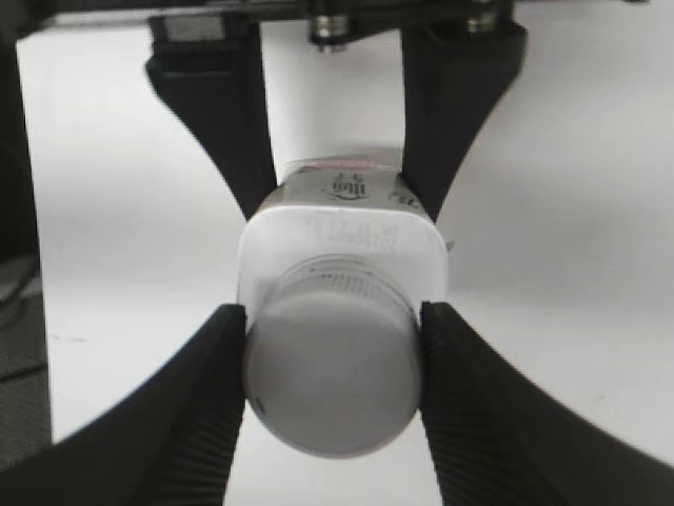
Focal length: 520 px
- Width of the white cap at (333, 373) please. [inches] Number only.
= 1.4
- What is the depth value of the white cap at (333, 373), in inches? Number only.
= 4.3
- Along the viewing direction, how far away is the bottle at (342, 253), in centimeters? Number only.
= 13.1
